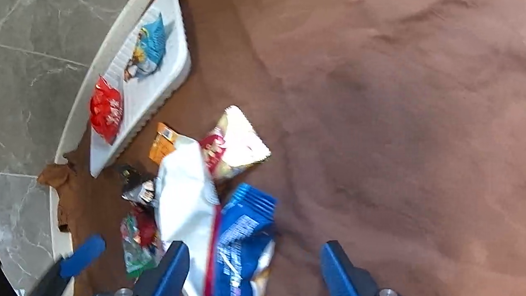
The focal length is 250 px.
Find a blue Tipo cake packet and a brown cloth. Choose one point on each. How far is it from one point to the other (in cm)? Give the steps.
Blue Tipo cake packet: at (246, 244), depth ≈ 16.0 cm
Brown cloth: at (401, 54), depth ≈ 12.7 cm
Difference across the image ≈ 15.7 cm
Depth difference = 16.0 - 12.7 = 3.3 cm
Straight-line distance = sqrt(difference across the image^2 + depth difference^2) = sqrt(15.7^2 + 3.3^2) = 16.0 cm
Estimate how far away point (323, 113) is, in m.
0.16
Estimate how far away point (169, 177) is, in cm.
16.9
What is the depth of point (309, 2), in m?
0.17
